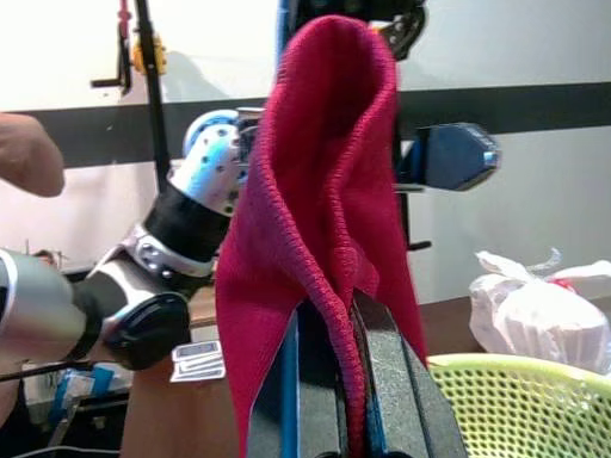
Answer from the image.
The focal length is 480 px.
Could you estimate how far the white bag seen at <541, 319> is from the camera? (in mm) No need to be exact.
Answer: 628 millimetres
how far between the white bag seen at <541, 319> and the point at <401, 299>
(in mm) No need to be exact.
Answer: 589 millimetres
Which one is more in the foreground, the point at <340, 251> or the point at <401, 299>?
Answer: The point at <340, 251>
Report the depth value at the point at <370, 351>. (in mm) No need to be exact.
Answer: 75 millimetres
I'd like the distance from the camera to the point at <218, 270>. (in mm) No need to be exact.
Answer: 130 millimetres
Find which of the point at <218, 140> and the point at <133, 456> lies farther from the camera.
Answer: The point at <133, 456>
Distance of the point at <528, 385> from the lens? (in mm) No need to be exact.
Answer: 521 millimetres
